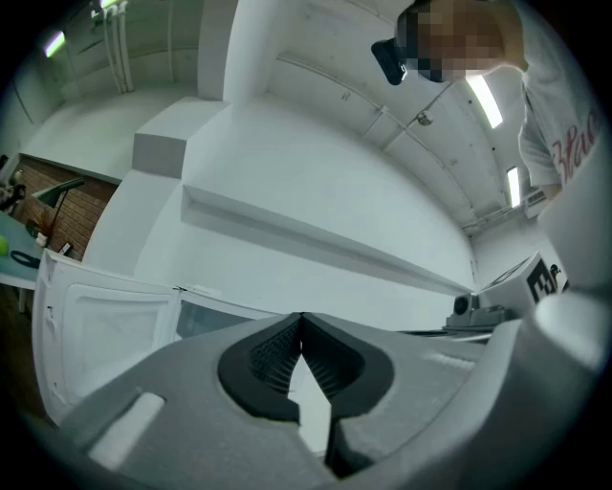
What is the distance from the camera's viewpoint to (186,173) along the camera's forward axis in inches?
23.85

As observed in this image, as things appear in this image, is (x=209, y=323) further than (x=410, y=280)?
No

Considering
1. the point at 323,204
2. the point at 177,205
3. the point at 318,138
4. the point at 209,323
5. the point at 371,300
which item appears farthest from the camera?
the point at 318,138

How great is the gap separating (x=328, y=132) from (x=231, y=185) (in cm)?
121.9

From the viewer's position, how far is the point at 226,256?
2.421 ft

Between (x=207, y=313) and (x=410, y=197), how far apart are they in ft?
7.281

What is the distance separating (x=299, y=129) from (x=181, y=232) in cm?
126.1

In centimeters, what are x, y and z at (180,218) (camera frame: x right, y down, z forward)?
(-70.0, -13.6, 67.0)

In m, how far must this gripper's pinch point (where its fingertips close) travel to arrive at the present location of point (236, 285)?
0.722

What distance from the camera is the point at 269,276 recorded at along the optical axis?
0.791 metres

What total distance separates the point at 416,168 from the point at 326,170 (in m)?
1.919

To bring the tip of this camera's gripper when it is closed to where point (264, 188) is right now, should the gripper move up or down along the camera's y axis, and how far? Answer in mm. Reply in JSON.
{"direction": "up", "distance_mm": 366}

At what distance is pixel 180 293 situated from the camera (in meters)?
0.337

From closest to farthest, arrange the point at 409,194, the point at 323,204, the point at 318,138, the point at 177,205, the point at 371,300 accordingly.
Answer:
1. the point at 177,205
2. the point at 323,204
3. the point at 371,300
4. the point at 318,138
5. the point at 409,194

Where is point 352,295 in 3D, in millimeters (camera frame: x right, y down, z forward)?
(346, 370, 947)

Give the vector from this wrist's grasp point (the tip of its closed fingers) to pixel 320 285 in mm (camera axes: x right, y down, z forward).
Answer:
(104, 220, 776)

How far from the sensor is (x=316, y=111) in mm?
1409

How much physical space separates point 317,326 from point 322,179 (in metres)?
1.037

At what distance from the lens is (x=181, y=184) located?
59.1 centimetres

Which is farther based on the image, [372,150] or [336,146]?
[372,150]

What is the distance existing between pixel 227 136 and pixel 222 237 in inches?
28.57

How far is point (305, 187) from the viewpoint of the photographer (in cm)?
89.4

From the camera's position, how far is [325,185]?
96.9 centimetres

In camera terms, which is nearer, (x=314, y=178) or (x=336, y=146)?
(x=314, y=178)

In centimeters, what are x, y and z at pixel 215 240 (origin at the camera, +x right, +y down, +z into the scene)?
(-49.3, -1.0, 74.0)

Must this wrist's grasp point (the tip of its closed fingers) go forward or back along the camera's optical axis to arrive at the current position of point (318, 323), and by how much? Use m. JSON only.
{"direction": "back", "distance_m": 0.024}

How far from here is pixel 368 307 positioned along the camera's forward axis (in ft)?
3.158
